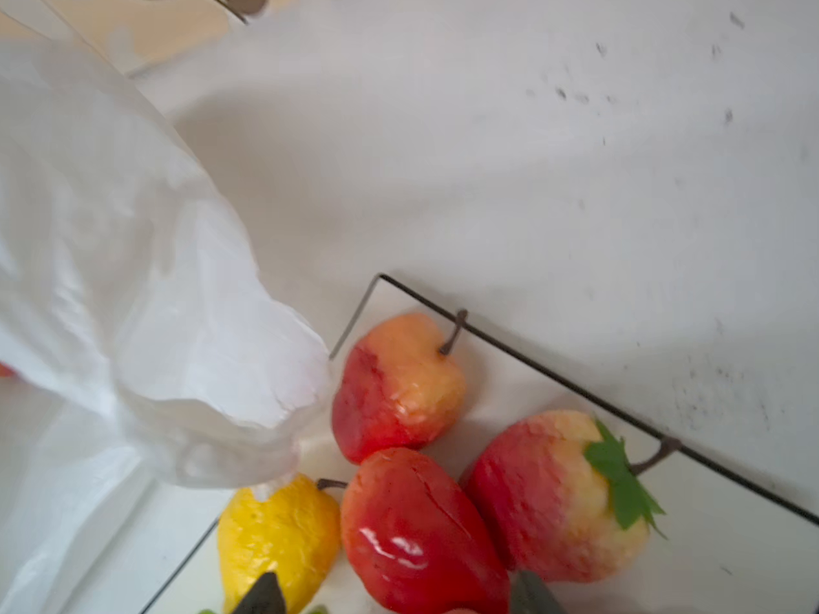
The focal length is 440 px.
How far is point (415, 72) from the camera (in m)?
0.335
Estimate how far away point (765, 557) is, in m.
0.148
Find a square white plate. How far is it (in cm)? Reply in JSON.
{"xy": [725, 596], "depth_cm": 15.0}
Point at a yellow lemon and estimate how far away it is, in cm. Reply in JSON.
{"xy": [276, 534], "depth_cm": 17.2}
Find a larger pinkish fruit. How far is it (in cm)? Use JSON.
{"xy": [540, 496], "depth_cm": 14.4}
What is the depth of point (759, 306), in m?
0.193
